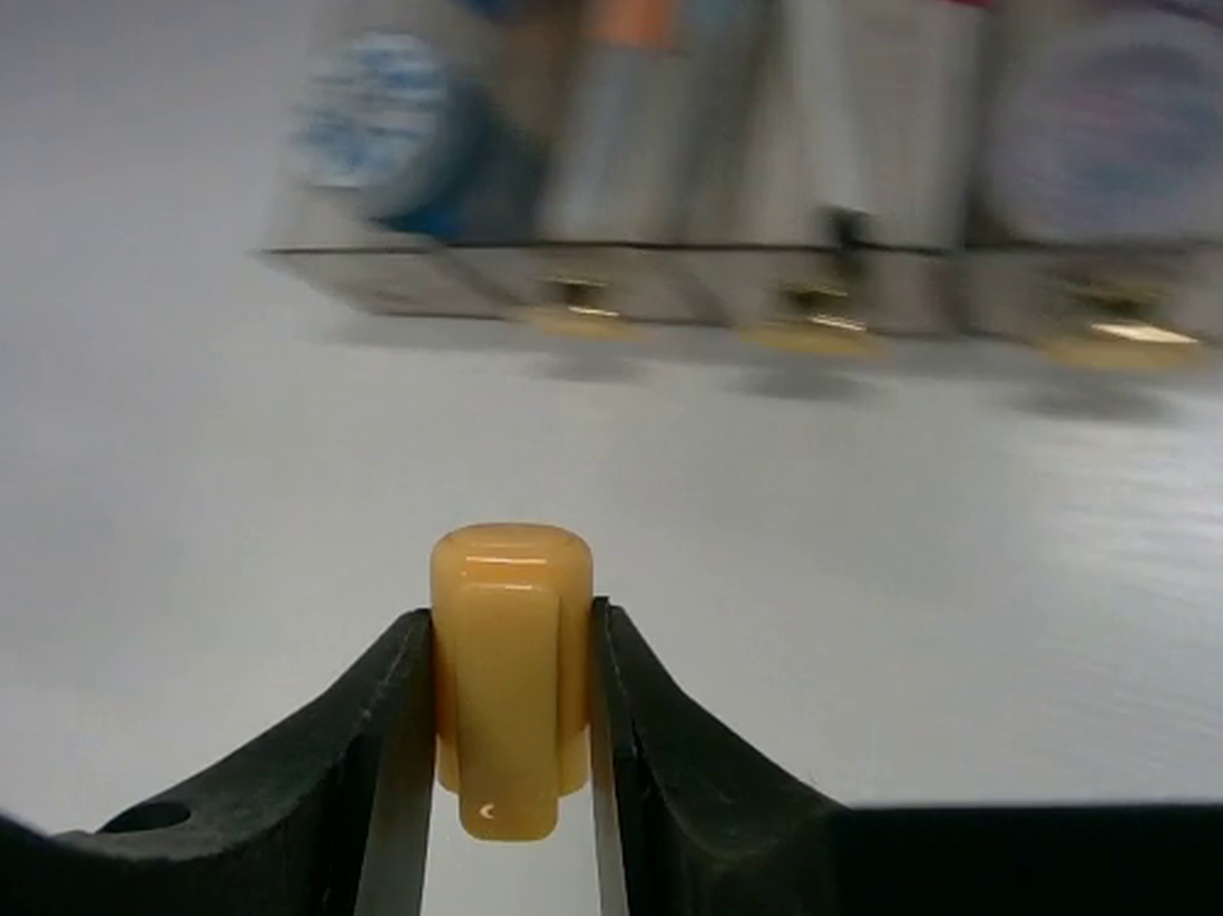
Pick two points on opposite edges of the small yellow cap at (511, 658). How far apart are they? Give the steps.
Physical span ~ 4.9 cm
Edges: (511, 523), (511, 841)
Span in the image = 841 - 523 = 318 px
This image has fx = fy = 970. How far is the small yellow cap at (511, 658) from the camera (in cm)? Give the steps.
Depth = focal length * physical span / span in the image = 970 * 4.9 / 318 = 14.9 cm
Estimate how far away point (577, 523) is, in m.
0.340
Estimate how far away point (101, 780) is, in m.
0.432
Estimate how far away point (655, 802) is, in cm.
7.6
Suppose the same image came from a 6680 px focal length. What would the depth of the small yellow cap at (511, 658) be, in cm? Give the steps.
Depth = focal length * physical span / span in the image = 6680 * 4.9 / 318 = 102.9 cm
